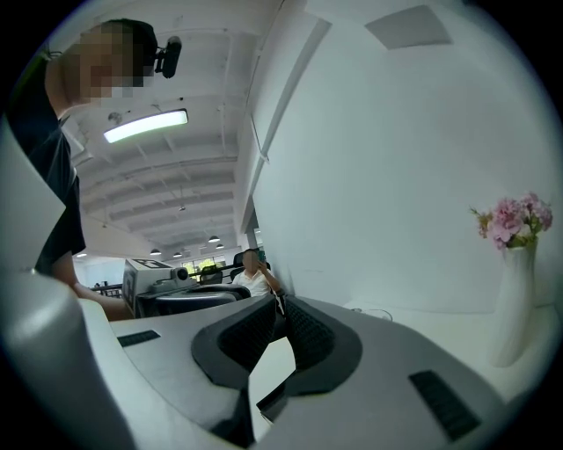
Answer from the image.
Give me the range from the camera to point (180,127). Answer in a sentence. From where the picture was taken, point (180,127) is about 1.62 m away.
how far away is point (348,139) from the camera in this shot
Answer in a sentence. Point (348,139) sits 0.48 m from the camera.
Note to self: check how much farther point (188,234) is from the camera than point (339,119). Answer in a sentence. Point (188,234) sits deeper in the scene than point (339,119), by 4.51 m.
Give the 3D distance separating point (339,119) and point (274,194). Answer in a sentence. From point (339,119) to point (274,194) it is 0.93 m.
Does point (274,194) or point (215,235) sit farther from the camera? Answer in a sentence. Out of point (274,194) and point (215,235), the one further from the camera is point (215,235).
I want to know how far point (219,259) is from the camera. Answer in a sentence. Point (219,259) has a depth from the camera of 5.49 m.
